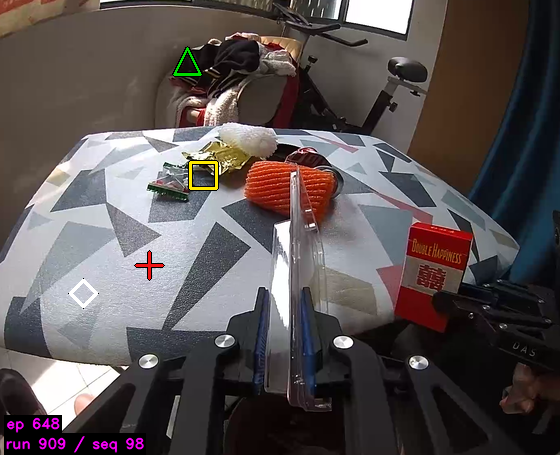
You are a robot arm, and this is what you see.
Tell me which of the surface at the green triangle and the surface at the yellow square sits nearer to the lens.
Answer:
the surface at the yellow square
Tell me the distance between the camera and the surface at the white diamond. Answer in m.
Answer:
0.197 m
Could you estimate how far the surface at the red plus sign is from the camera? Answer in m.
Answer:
0.245 m
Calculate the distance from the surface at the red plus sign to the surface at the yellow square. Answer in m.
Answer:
0.208 m
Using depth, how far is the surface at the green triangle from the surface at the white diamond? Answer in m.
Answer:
1.148 m
